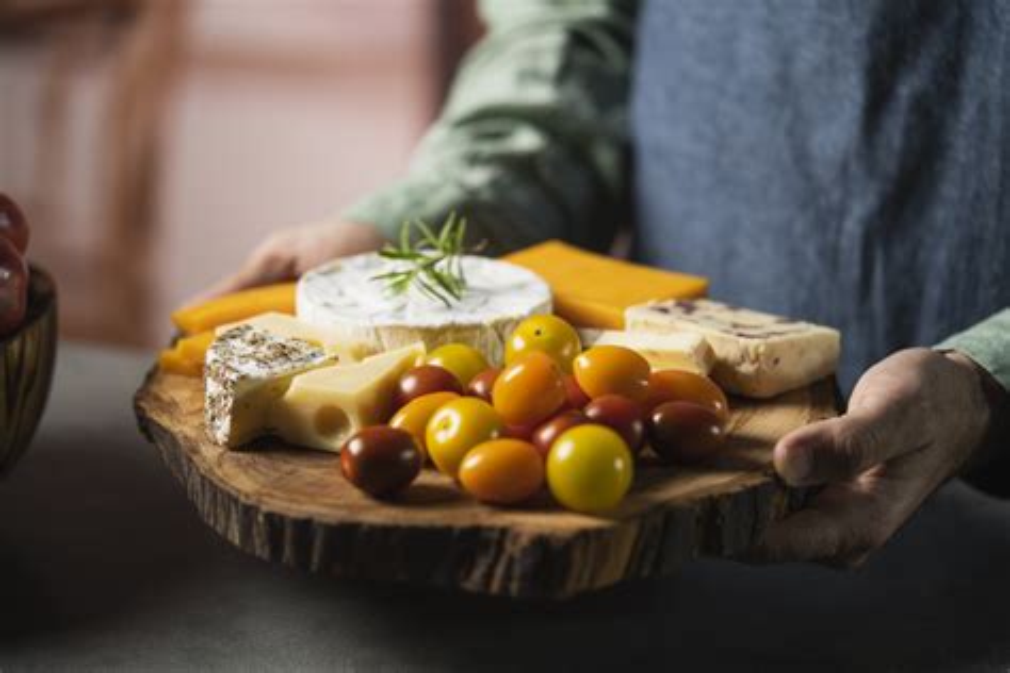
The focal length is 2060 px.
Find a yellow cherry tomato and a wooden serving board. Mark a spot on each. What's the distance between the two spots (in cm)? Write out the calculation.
Yellow cherry tomato: pixel (589, 469), depth ≈ 76.5 cm
Wooden serving board: pixel (469, 531), depth ≈ 76.2 cm
Gap across the image ≈ 5.0 cm
Depth gap = 76.5 − 76.2 = 0.3 cm
Total distance = √(gap across the image² + depth gap²) = √(5.0² + 0.3²) = 5.0 cm
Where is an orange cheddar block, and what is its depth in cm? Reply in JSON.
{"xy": [601, 284], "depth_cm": 98.9}
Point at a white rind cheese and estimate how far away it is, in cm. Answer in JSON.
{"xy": [418, 312], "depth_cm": 92.8}
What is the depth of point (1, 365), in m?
0.859
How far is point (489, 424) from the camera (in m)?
0.806
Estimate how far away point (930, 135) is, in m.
1.048
